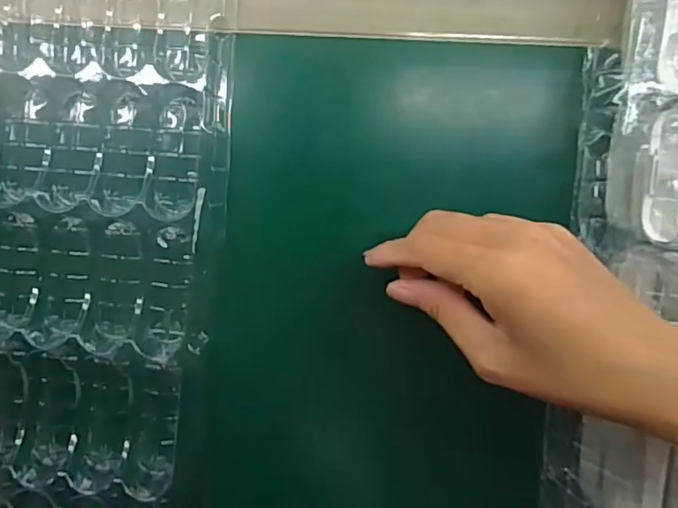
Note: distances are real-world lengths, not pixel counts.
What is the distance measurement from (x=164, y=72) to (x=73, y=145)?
70mm

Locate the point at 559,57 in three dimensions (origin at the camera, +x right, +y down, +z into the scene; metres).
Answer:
(0.125, -0.116, 0.333)

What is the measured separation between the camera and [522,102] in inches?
13.10

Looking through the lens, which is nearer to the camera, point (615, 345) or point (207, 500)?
point (615, 345)

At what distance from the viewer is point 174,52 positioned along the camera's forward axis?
30.2cm

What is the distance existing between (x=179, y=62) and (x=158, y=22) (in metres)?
0.027

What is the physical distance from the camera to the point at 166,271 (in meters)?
0.316

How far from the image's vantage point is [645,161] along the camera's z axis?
0.305 meters

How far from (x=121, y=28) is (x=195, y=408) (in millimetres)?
230

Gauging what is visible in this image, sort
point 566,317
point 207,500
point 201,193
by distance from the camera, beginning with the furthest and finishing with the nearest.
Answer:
point 207,500, point 201,193, point 566,317

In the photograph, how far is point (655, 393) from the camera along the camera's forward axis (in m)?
0.251

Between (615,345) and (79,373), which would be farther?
(79,373)

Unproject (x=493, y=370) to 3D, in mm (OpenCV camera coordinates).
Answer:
(65, 49, 268)

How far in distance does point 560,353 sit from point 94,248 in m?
0.243

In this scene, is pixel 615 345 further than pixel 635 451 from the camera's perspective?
No

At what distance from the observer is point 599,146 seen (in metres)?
0.318

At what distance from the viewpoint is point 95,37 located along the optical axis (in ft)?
0.978

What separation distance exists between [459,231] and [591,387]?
8.0 cm

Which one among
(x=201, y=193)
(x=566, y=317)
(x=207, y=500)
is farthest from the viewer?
(x=207, y=500)

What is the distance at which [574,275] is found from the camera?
25.1cm

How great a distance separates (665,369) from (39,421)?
1.038 ft

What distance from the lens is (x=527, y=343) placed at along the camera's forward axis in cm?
25.2

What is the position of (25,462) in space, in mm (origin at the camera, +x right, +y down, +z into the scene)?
(-184, 121, 317)
